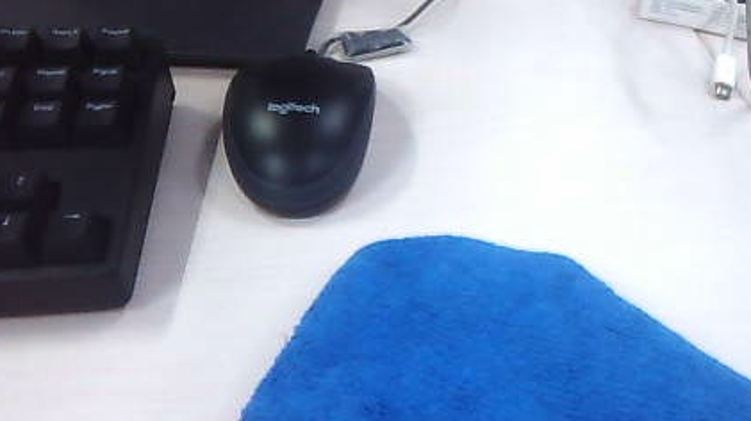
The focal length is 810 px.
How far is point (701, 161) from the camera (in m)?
0.38
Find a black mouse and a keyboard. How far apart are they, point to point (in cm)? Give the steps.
Black mouse: at (295, 111), depth ≈ 32.4 cm
Keyboard: at (34, 125), depth ≈ 29.6 cm
Difference in the image plane ≈ 8.8 cm
Depth difference = 32.4 - 29.6 = 2.8 cm
Total distance = sqrt(difference in the image plane^2 + depth difference^2) = sqrt(8.8^2 + 2.8^2) = 9.2 cm
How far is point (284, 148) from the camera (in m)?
0.32
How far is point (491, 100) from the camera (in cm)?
41.1
